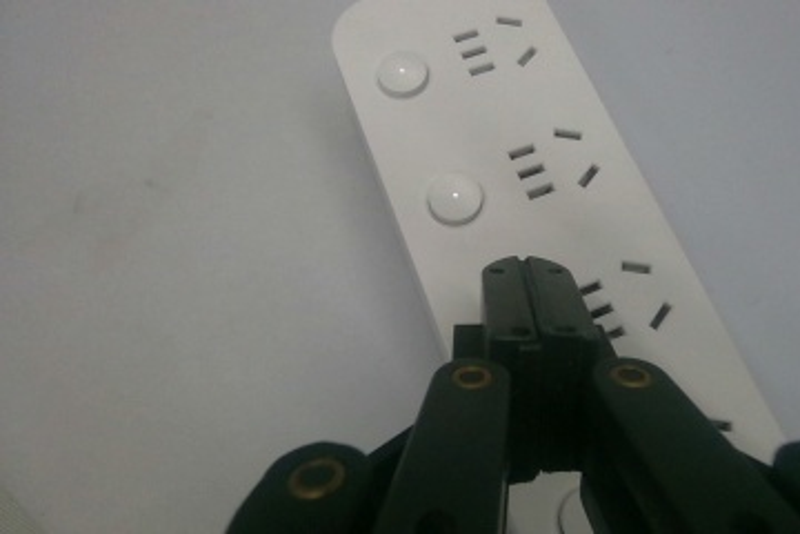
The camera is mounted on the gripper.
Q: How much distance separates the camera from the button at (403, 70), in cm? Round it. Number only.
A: 14
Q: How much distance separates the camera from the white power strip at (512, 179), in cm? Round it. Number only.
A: 13
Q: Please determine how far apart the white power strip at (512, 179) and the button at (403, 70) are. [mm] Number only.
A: 45
